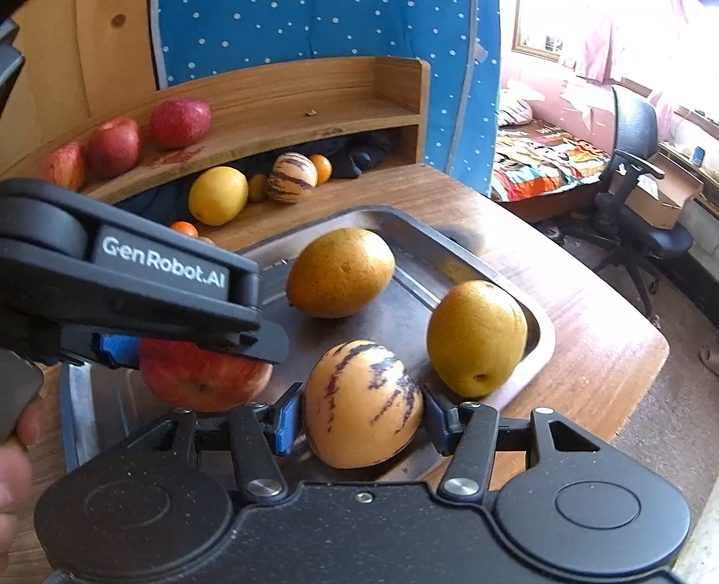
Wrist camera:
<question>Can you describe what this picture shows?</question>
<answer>Two black grippers are working with fruit around a metal tray on a wooden table, with more fruit on and below a small shelf and a bed and office chair in the background.</answer>
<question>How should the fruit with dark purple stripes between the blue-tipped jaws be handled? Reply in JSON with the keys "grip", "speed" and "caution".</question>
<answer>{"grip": "gentle, even pressure from both sides", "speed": "slow", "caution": "avoid squeezing hard, as the fruit may bruise or slip out"}</answer>
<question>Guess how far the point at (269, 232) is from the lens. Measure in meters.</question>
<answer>0.290 metres</answer>
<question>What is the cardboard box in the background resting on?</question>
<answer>The cardboard box is resting on the seat of the office chair.</answer>
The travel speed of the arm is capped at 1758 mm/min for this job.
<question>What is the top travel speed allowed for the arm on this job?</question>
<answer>The arm may travel at no more than 1758 mm/min.</answer>
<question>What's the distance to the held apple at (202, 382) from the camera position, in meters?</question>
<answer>0.132 metres</answer>
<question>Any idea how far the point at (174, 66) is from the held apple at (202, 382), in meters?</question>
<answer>0.372 metres</answer>
